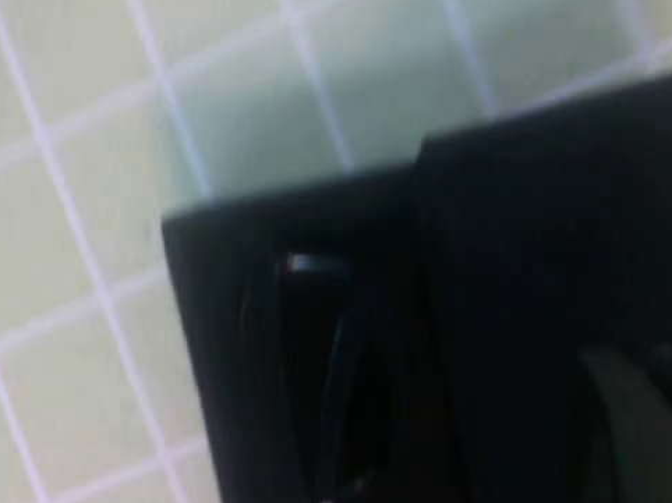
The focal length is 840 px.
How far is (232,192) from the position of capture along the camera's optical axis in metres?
0.23

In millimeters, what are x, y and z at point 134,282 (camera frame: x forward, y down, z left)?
(232, 8, 56)

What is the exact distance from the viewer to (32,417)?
0.24 m

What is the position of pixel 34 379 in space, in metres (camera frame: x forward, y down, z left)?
(0.236, 0.036, 0.084)

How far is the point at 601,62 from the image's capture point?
0.726ft

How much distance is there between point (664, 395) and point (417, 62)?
0.474 feet

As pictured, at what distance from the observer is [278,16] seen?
0.23 meters

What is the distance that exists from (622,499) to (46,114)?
199 mm

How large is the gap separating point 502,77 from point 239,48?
7.1 cm

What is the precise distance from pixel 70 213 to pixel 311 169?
0.224 ft

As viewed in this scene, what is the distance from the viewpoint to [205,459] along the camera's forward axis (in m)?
0.23

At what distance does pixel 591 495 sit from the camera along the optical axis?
4.19 inches

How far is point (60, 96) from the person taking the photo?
234 millimetres

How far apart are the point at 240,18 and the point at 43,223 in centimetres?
7.9

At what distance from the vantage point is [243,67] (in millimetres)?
230

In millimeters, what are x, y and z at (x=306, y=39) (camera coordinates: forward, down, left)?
(228, -57, 8)

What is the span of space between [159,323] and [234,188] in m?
0.04

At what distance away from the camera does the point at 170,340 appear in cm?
23.1
